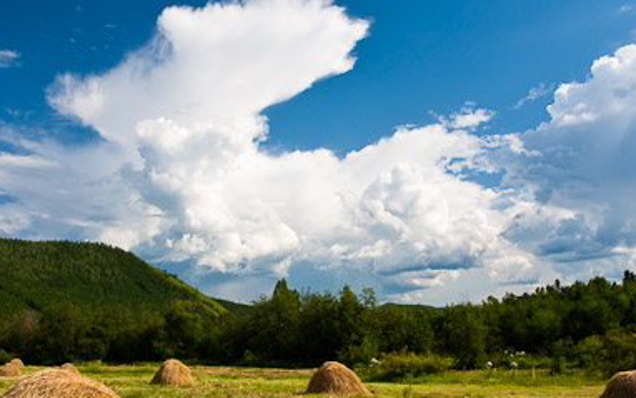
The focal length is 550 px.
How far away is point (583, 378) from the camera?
1620 inches

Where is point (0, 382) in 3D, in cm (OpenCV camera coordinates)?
(-1920, 1122, 3091)

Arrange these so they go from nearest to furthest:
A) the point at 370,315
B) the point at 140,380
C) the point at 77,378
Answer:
the point at 77,378
the point at 140,380
the point at 370,315

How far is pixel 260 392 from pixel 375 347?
112 ft

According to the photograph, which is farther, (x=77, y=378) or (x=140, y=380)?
(x=140, y=380)

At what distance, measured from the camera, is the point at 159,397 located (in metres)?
21.8

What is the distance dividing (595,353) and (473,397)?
1126 inches

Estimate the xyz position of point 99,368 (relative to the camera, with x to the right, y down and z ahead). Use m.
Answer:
(-23.72, 18.56, 56.24)

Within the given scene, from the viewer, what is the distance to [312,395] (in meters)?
25.4

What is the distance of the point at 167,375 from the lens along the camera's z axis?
108ft

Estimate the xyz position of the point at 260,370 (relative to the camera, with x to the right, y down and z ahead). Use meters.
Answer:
(-6.30, 18.10, 56.17)

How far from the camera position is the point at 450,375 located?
152 feet

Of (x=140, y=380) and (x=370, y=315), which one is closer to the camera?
(x=140, y=380)

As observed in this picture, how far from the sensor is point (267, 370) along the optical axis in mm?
56157

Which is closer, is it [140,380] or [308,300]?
[140,380]

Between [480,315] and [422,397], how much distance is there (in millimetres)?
51230

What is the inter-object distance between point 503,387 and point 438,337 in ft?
117

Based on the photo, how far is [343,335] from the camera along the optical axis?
65.8 metres

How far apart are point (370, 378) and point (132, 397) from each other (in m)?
30.5

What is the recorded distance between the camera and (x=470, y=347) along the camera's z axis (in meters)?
58.9

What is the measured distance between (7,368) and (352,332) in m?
37.5

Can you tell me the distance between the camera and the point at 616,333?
154 feet

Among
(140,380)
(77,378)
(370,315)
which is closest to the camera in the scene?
(77,378)
